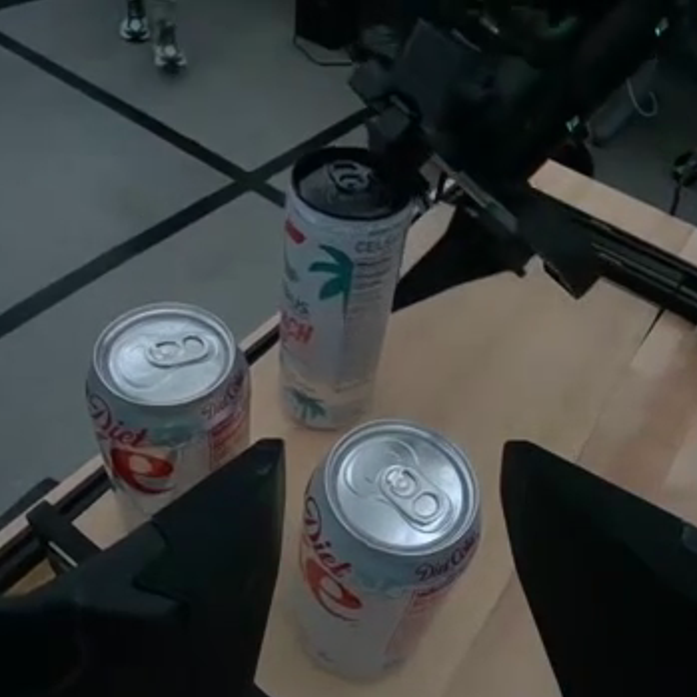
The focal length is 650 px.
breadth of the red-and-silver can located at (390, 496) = 60 mm
